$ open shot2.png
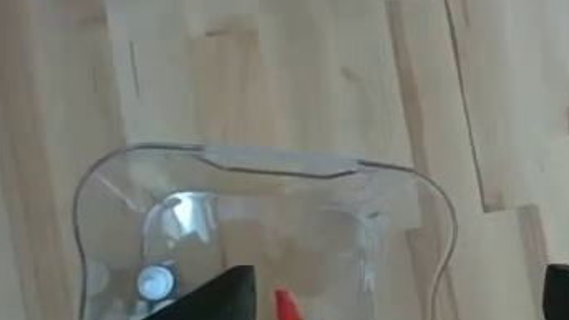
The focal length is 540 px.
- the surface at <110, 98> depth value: 14 in
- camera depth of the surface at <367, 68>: 14 in
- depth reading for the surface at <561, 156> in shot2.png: 14 in
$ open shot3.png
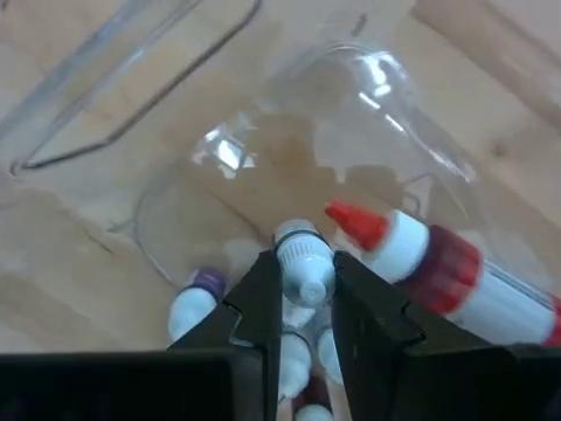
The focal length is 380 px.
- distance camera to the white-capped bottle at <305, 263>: 4 in
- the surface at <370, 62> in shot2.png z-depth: 14 in
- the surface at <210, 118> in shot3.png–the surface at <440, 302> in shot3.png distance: 5 in
